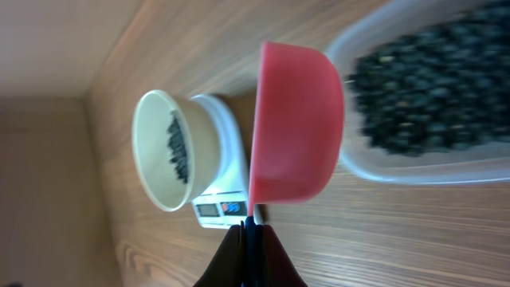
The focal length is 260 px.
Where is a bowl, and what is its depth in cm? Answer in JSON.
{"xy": [169, 192], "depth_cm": 40.0}
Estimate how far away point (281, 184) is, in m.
0.090
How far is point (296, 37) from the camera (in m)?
0.298
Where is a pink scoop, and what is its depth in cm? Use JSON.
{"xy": [300, 95], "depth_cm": 8.9}
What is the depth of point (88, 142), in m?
0.977
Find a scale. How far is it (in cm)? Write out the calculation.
Location: (220, 206)
Edge pixels: (219, 99), (220, 228)
Span in pixels = sqrt((220 - 219)^2 + (228 - 99)^2) = 129 px
Real span ≈ 21.1 cm
Distance from the camera = focal length * real span / span in pixels = 260 * 21.1 / 129 = 42.5 cm
